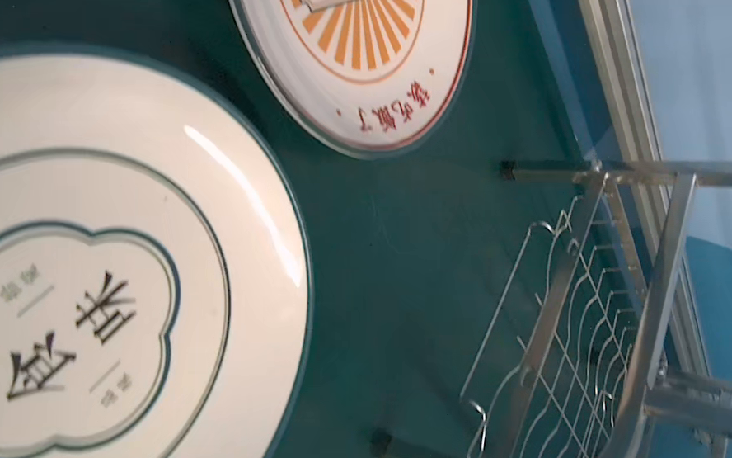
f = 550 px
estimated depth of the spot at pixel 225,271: 10.1 inches.
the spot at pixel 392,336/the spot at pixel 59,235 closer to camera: The spot at pixel 59,235.
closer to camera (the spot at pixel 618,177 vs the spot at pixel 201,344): The spot at pixel 201,344.
